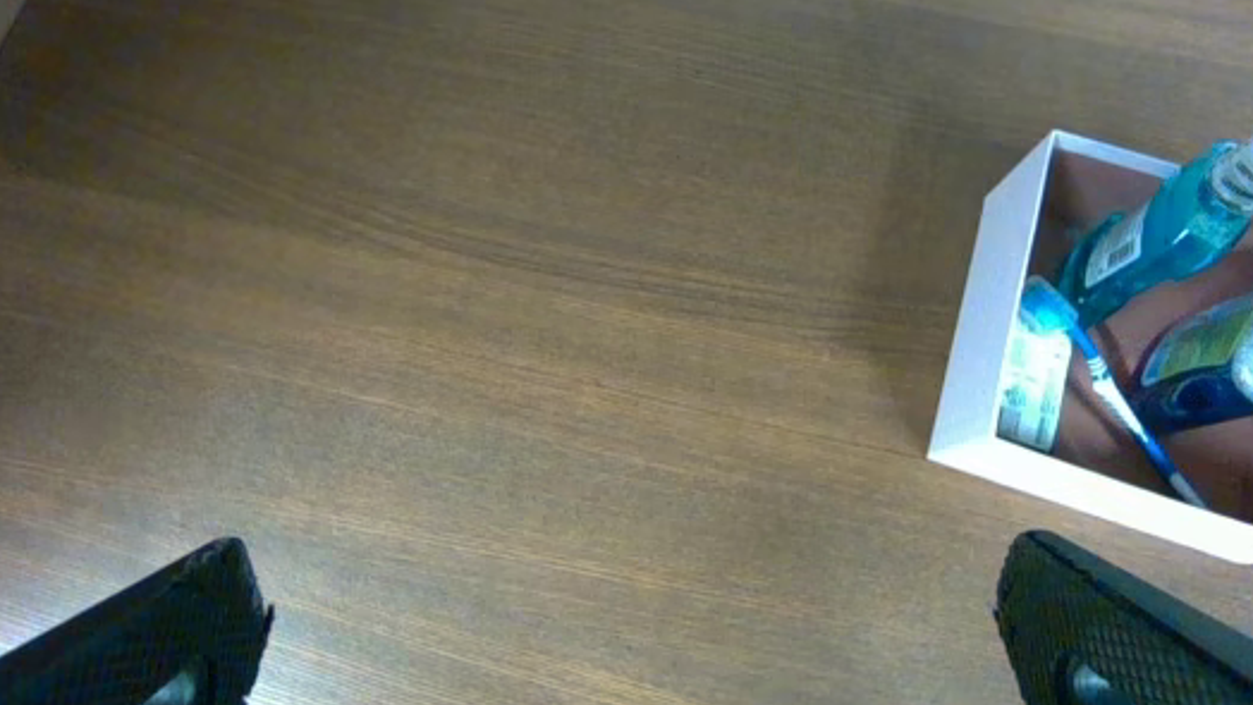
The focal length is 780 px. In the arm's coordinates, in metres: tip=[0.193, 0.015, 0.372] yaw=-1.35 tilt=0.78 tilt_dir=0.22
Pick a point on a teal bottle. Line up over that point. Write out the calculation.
Teal bottle: at (1151, 244)
Where the gripper would land: (639, 565)
Offset right in the image ≈ 0.272 m
Offset up in the image ≈ 0.165 m
Image right, in the arm's axes = (cos(yaw), sin(yaw)) = (cos(-1.35), sin(-1.35)) = (0.219, -0.976)
Image up, in the arm's axes = (-sin(yaw), cos(yaw)) = (0.976, 0.219)
Move = offset right × image right + offset up × image up = 0.272 × (0.219, -0.976) + 0.165 × (0.976, 0.219) = (0.221, -0.229) m
Goal = tip + move = (0.193, 0.015) + (0.221, -0.229) = (0.414, -0.214) m
Distance to move = √(0.221² + (-0.229)²) = 0.318 m
Already lined up (within 0.02 m)? 0.318 ≥ 0.02, so no
